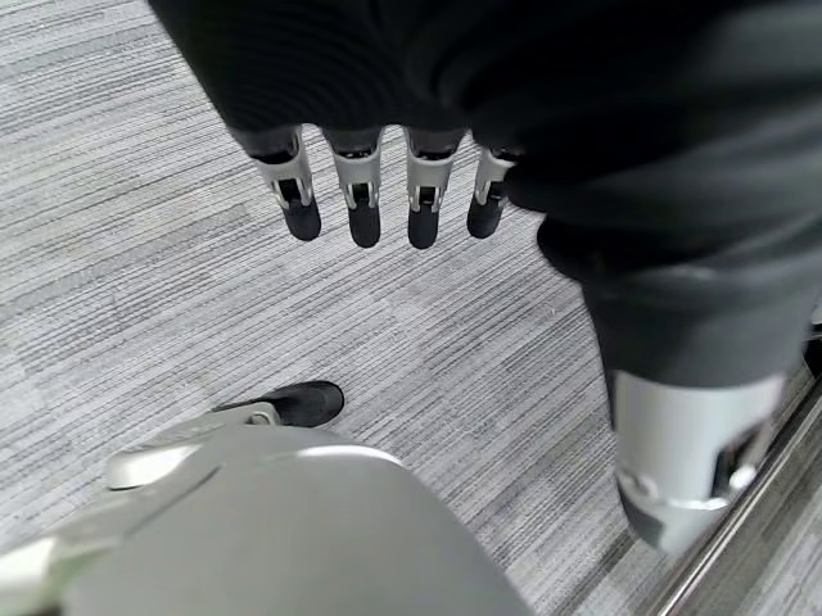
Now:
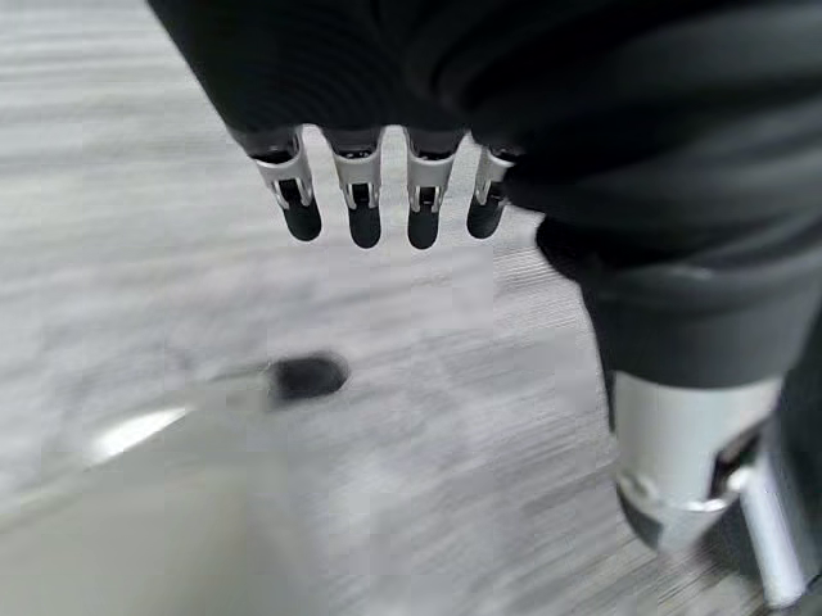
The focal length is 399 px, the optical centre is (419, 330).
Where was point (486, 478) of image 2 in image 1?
[484, 331]
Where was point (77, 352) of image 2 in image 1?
[56, 288]
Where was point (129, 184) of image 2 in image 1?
[47, 112]
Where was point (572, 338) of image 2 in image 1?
hidden
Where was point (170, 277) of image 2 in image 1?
[120, 198]
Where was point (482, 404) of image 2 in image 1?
[467, 265]
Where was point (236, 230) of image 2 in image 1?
[171, 136]
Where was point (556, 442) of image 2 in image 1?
[547, 286]
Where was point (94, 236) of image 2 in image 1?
[31, 173]
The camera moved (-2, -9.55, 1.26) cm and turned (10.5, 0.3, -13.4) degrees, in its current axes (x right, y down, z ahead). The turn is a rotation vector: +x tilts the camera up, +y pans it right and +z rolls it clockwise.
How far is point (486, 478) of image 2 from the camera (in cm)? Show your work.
Match in image 1: (484, 331)
Lens distortion: small
Corrected for the turn = (484, 331) rotated by (-10.5, -0.3, 13.4) degrees = (473, 420)
Disparity in y = 420 - 478 = -58 px
Pixels from centre = 420 - 330 = 90 px
Depth = (focal length · move down - pixels from centre · move ahead) / disparity = (399 · (-9.55) - 90 · 1.26) / (-58) = (-3810.45 - 113.4) / (-58) = -3923.85 / (-58) = 67.7 cm
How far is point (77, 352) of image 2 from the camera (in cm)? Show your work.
Match in image 1: (56, 288)
Lens distortion: small
Corrected for the turn = (56, 288) rotated by (-10.5, -0.3, 13.4) degrees = (71, 279)
Disparity in y = 279 - 352 = -73 px
Pixels from centre = 279 - 330 = -51 px
Depth = (focal length · move down - pixels from centre · move ahead) / disparity = (399 · (-9.55) - (-51) · 1.26) / (-73) = (-3810.45 - (-64.26)) / (-73) = -3746.19 / (-73) = 51.3 cm
